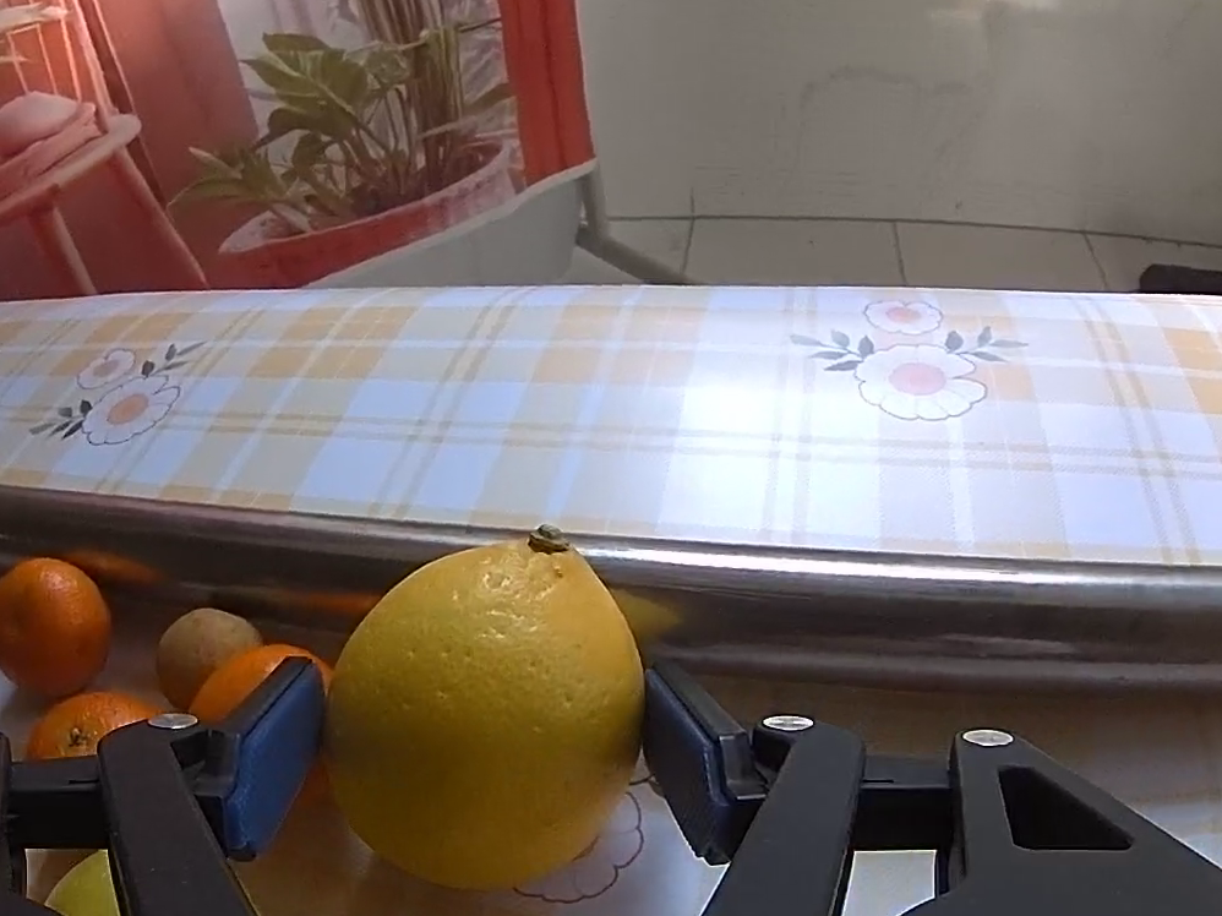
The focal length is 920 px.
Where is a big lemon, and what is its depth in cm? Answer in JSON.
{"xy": [486, 696], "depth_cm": 12.0}
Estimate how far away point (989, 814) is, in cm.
7.0
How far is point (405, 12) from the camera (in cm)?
85.2
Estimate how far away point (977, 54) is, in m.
0.982
